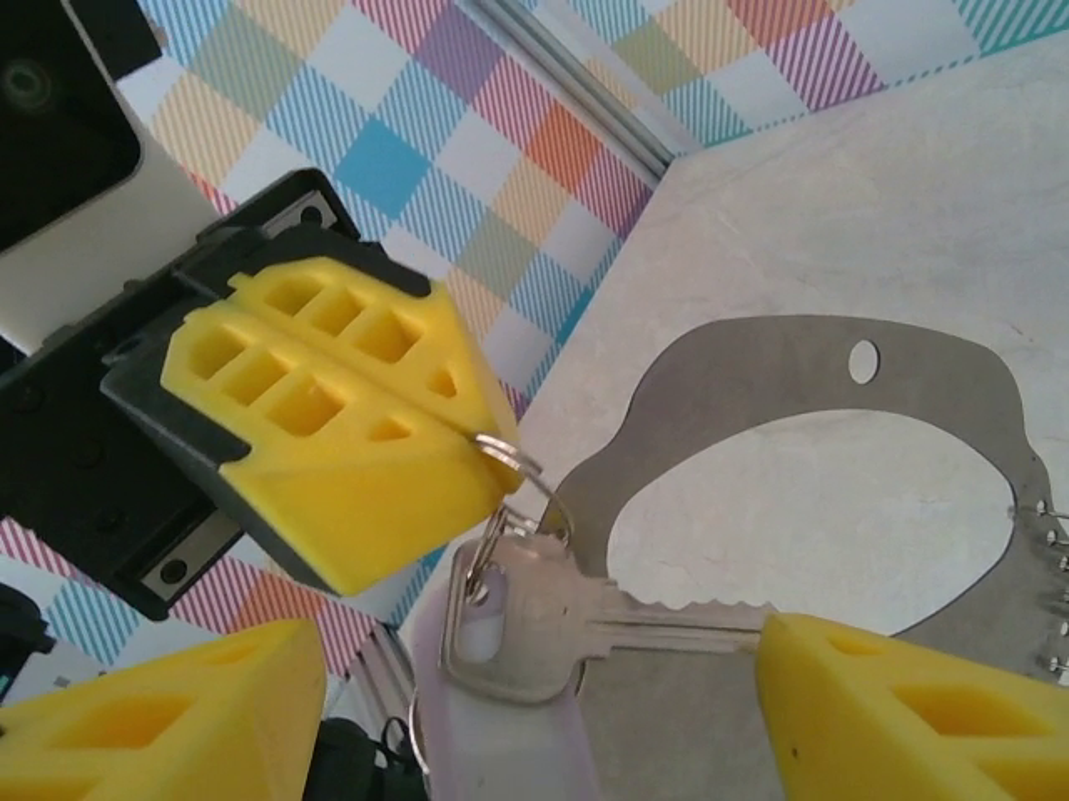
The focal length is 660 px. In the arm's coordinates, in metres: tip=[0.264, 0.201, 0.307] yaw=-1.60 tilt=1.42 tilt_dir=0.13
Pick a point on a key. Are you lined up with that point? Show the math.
Key: at (531, 643)
Where the gripper would land if it went straight down: (548, 655)
Error right in the picture ~ -0.003 m
Error up in the picture ~ 0.003 m
Picture right, in the arm's axes = (cos(yaw), sin(yaw)) = (cos(-1.60), sin(-1.60)) = (-0.029, -1.000)
Picture up, in the arm's axes = (-sin(yaw), cos(yaw)) = (1.000, -0.029)
Move = error right * picture right + error up * picture up = -0.003 * (-0.029, -1.000) + 0.003 * (1.000, -0.029) = (0.003, 0.003) m
Goal = tip + move = (0.264, 0.201) + (0.003, 0.003) = (0.267, 0.204) m
Length of the move = sqrt(0.003**2 + 0.003**2) = 0.004 m
Lined up (within 0.02 m)? 0.004 < 0.02, so yes
